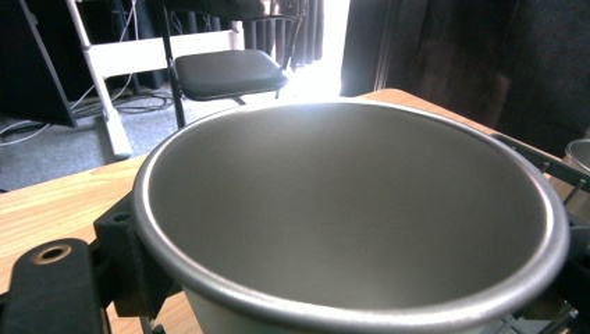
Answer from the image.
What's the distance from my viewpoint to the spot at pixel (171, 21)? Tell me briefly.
1.78 m, roughly.
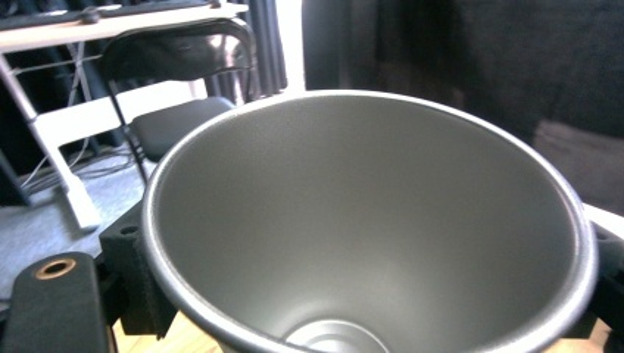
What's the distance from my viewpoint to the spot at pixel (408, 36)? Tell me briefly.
1.33 m, roughly.
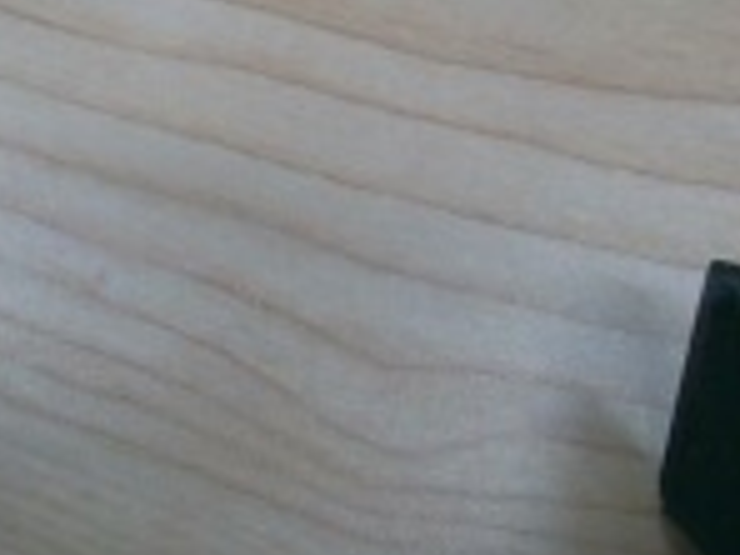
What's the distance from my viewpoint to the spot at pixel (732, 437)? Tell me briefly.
0.09 m, roughly.
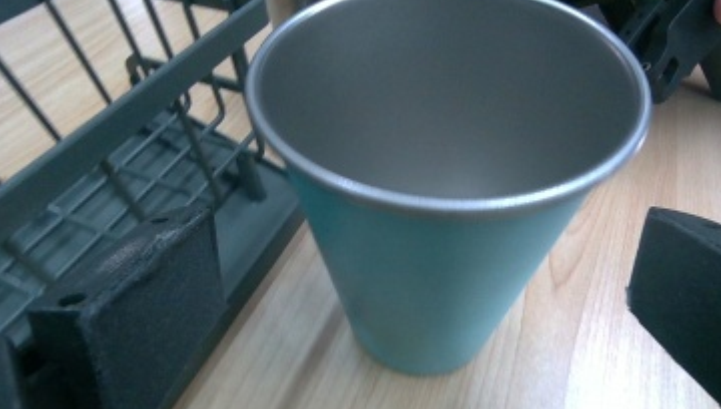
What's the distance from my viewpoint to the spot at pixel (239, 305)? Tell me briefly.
0.18 m, roughly.
